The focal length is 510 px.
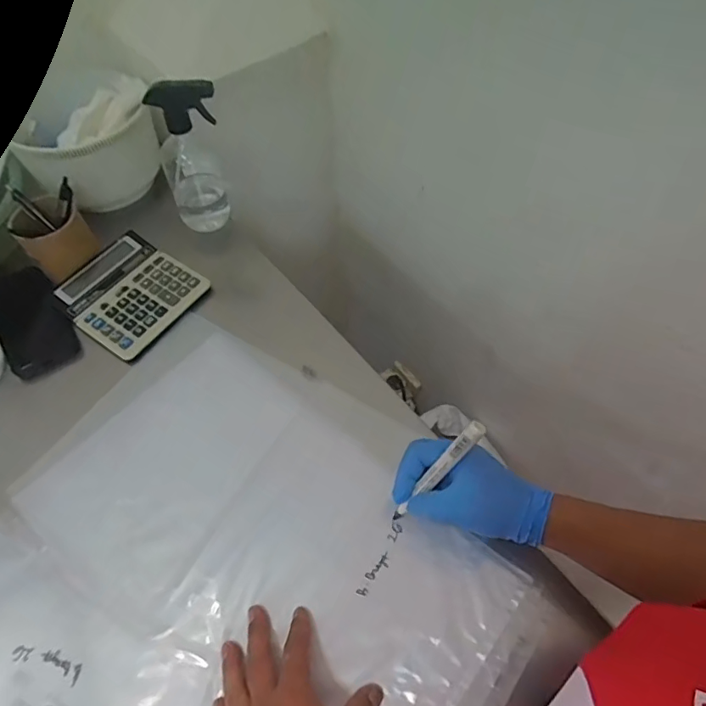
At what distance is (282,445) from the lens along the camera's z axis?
1.815ft

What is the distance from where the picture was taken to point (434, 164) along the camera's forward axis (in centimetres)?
66.8

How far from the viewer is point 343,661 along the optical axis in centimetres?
44.9

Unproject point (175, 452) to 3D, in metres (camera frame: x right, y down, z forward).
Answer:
(-0.196, 0.110, 0.563)

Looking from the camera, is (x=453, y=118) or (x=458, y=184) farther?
(x=458, y=184)

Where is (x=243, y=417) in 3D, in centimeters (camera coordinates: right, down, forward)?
(-12.3, 7.1, 56.8)

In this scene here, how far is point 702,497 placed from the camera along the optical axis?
0.632 metres

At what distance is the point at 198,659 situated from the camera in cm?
45.0

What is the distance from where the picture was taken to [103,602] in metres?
0.477

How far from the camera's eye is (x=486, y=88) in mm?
495

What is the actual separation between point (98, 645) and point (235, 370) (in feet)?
0.954

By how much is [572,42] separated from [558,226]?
0.285 m

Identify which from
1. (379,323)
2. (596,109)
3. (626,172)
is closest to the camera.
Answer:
(596,109)

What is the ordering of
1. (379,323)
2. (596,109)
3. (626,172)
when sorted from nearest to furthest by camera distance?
(596,109), (626,172), (379,323)

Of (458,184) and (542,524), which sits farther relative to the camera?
(458,184)

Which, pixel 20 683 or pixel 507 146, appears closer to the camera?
pixel 20 683

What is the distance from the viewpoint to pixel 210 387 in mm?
588

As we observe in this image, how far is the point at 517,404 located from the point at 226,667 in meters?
0.618

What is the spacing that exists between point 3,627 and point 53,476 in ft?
0.485

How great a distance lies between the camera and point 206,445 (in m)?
0.562

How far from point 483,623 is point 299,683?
17.6 cm

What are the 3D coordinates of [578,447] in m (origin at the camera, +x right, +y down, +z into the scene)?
(0.340, 0.143, 0.768)

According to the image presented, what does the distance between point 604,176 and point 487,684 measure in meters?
0.486
